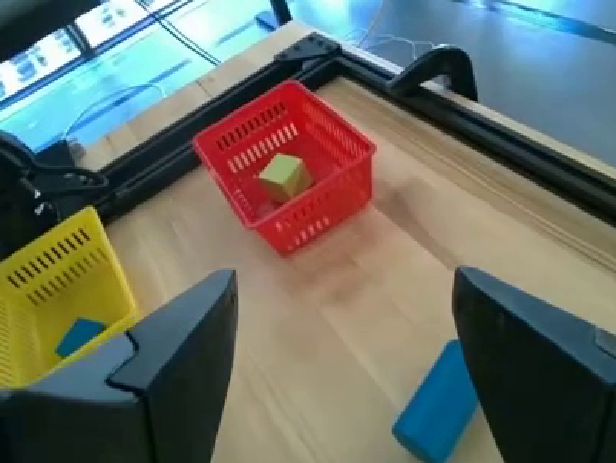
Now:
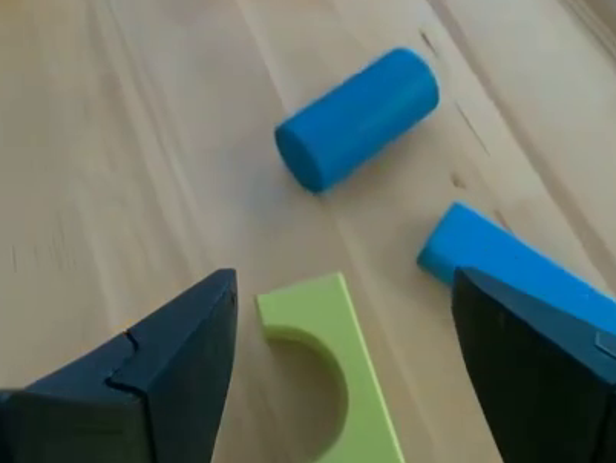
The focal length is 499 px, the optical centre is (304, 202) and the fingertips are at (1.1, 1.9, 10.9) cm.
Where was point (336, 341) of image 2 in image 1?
out of view
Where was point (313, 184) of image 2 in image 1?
out of view
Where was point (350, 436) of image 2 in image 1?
out of view
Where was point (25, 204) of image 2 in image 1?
out of view
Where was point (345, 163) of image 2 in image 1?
[446, 445]
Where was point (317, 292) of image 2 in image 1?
out of view
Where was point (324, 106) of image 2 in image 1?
[422, 397]
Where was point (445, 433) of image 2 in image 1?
out of view
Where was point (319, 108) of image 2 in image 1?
[419, 399]
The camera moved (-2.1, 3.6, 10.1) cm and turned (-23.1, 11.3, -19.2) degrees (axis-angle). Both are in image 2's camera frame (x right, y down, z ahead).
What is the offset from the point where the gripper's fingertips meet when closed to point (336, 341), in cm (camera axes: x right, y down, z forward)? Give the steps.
In image 1: out of view, so can't triangulate
Depth: about 14.9 cm
Right of the camera = (x - centre x) * depth / focal length = (336 - 304) * 14.9 / 499 = 1.0 cm
Down from the camera = (y - centre y) * depth / focal length = (341 - 202) * 14.9 / 499 = 4.2 cm
From the fingertips = (right, down, depth) - fingertips = (1.0, 4.2, 14.9) - (1.1, 1.9, 10.9) = (-0.1, 2.3, 4.0) cm
Between the fingers? no
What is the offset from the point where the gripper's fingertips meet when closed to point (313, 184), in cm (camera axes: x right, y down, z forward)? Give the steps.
In image 1: out of view, so can't triangulate
Depth: about 19.2 cm
Right of the camera = (x - centre x) * depth / focal length = (313 - 304) * 19.2 / 499 = 0.3 cm
Down from the camera = (y - centre y) * depth / focal length = (184 - 202) * 19.2 / 499 = -0.7 cm
From the fingertips = (right, down, depth) - fingertips = (0.3, -0.7, 19.2) - (1.1, 1.9, 10.9) = (-0.8, -2.6, 8.3) cm
Between the fingers? no
